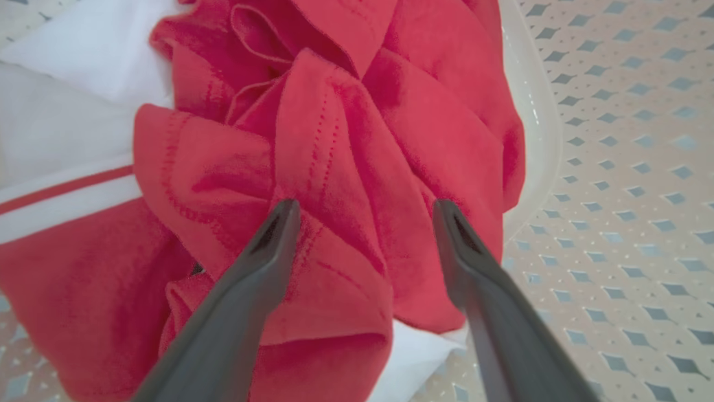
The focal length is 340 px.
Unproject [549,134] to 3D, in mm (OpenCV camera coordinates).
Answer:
(101, -35, 177)

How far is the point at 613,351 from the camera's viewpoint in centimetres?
12.6

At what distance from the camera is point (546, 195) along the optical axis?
18.0 centimetres

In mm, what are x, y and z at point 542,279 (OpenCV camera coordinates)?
(89, 38, 163)

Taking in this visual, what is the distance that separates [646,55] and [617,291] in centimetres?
9.6

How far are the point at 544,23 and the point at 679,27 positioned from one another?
0.06m

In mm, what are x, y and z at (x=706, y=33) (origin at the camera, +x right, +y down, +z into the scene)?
(124, -59, 112)

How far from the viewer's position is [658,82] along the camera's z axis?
0.427ft

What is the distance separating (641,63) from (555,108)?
4.3 centimetres

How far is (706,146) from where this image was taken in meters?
0.12

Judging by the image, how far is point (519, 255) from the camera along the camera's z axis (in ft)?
0.58

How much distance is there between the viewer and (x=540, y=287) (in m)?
0.16

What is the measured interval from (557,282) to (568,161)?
0.205ft

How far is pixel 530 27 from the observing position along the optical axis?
16.7cm

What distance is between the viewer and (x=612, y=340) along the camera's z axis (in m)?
0.13

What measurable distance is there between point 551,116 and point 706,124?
6.3cm

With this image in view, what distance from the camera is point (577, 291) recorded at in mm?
149
